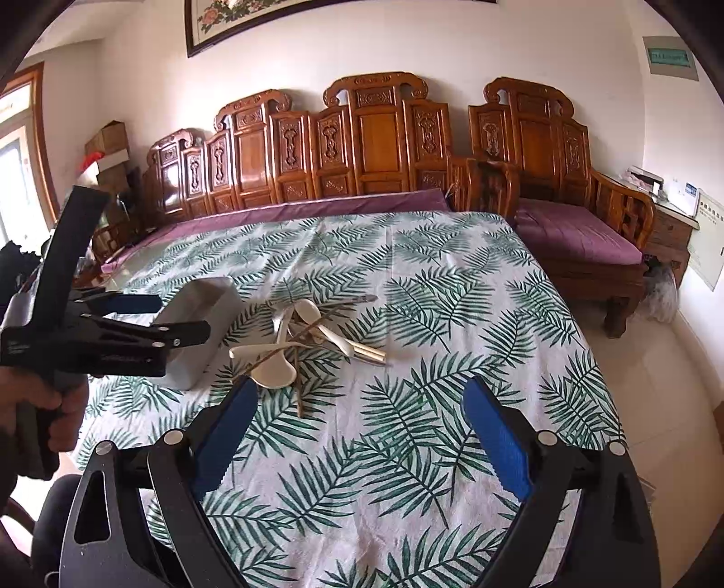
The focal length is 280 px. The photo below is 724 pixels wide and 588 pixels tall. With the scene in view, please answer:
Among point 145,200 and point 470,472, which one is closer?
point 470,472

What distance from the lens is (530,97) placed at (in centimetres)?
90.1

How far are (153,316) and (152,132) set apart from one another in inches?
73.02

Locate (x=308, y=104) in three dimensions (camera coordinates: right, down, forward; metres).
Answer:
(-0.276, -1.067, 1.183)

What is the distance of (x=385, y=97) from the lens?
3.546 feet

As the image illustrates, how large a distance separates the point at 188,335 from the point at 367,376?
0.21 m

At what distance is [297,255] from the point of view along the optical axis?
0.59m

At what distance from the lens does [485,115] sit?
40.36 inches

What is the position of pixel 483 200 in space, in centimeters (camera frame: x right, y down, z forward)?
(39.3, -33.6, 78.4)

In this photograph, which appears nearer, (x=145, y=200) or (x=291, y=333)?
(x=291, y=333)

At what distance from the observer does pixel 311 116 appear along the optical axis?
3.886 feet

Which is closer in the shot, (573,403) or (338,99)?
(573,403)

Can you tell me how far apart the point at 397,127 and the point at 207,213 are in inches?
48.67

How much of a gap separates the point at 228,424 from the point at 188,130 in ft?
6.55

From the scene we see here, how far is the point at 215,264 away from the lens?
0.62 metres

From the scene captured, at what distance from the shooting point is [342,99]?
1129 mm

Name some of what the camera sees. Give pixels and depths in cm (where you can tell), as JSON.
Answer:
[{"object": "carved wooden sofa", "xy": [362, 149], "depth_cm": 122.0}, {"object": "tray", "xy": [213, 298]}, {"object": "pale tiled floor", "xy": [656, 385]}]

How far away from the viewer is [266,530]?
0.18m
